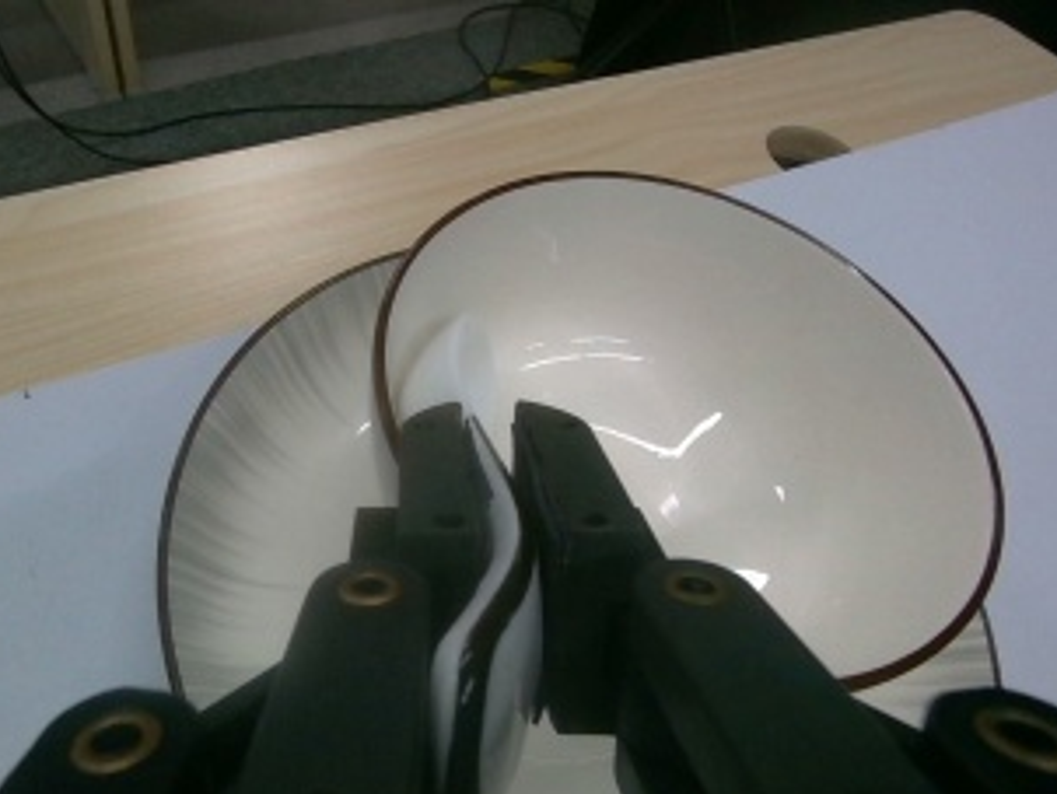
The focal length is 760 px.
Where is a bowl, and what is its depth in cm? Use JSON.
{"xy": [603, 295], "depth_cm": 17.6}
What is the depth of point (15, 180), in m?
1.182
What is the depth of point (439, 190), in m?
0.303
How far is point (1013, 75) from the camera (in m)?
0.442
